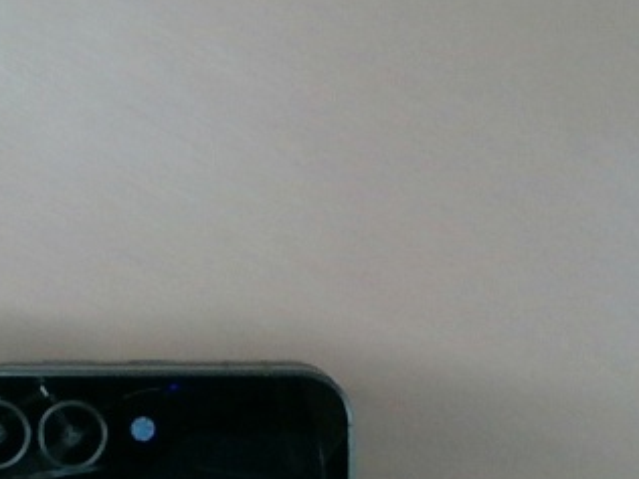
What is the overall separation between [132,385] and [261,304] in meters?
0.09

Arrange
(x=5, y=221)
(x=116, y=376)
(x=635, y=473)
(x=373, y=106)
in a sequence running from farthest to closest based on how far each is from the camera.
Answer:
1. (x=635, y=473)
2. (x=373, y=106)
3. (x=5, y=221)
4. (x=116, y=376)

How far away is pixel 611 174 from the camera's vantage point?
0.23 metres

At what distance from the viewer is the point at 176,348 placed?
0.21m

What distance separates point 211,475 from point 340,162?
0.353 ft

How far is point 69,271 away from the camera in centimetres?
20.1

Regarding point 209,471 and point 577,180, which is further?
point 577,180

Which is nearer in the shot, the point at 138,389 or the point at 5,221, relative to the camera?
the point at 138,389

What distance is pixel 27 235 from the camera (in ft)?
0.65

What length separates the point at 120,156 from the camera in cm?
20.3

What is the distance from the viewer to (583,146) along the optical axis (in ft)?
0.76

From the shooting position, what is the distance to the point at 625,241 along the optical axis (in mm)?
235

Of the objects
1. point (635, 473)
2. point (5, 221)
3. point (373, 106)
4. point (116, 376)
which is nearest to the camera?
point (116, 376)

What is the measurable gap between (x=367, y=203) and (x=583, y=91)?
68 millimetres

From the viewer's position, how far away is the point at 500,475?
0.23 m

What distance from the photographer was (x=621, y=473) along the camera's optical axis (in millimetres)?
237

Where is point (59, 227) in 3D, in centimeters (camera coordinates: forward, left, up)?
(20.0, 6.9, 0.3)

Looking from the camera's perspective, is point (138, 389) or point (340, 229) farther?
point (340, 229)

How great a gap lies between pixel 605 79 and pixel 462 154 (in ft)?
0.15

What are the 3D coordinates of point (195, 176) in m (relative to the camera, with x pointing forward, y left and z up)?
(0.208, 0.034, 0.017)

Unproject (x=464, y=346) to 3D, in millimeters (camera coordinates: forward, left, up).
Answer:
(225, -39, -30)

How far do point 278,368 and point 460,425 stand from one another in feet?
0.34
